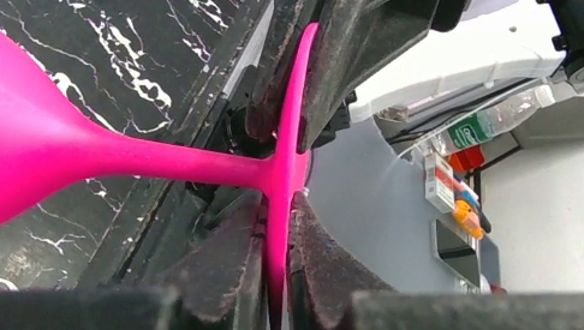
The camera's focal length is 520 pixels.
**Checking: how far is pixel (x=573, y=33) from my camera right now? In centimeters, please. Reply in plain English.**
Roughly 43.7 cm from the viewpoint.

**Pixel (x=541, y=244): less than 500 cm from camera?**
Yes.

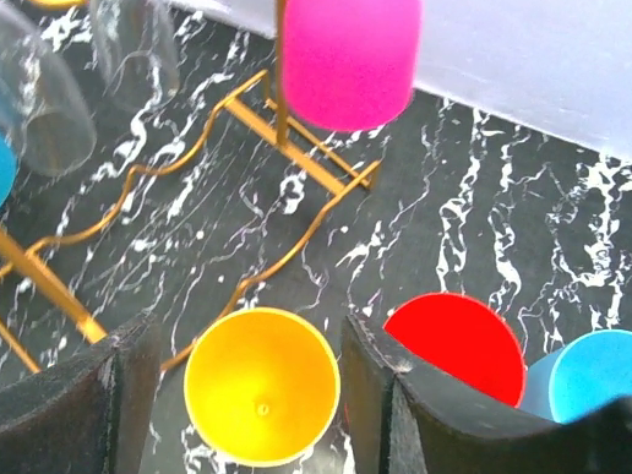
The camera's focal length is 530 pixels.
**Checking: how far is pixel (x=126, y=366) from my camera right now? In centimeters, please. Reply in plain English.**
Roughly 10.9 cm from the viewpoint.

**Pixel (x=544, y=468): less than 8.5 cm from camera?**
Yes.

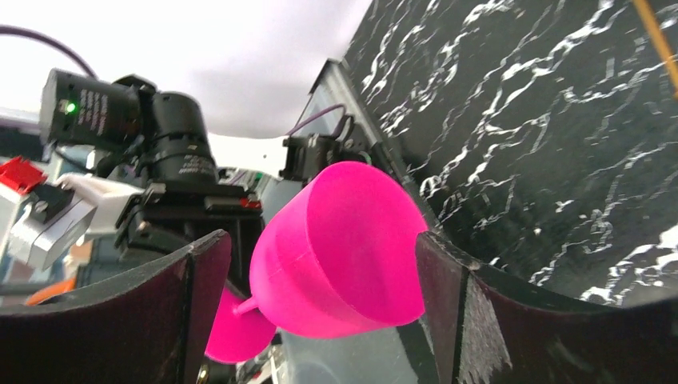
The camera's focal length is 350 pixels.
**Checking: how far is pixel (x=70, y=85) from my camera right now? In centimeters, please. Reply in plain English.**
Roughly 24.8 cm from the viewpoint.

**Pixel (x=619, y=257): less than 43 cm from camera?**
Yes.

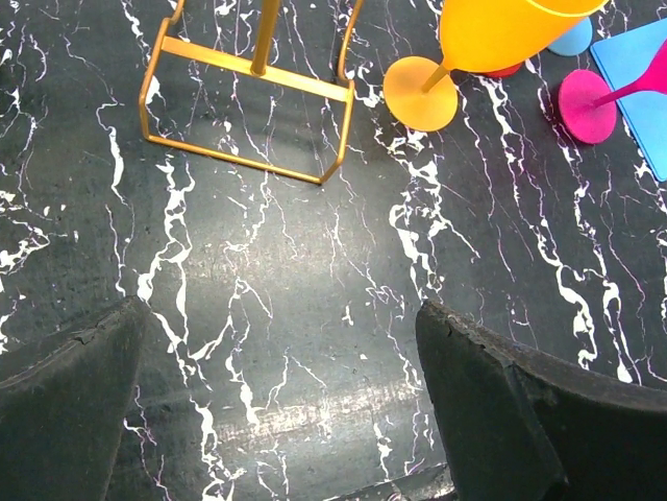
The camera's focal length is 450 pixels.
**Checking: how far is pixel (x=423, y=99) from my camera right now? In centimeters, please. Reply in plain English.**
Roughly 42.6 cm from the viewpoint.

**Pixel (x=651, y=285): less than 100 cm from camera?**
Yes.

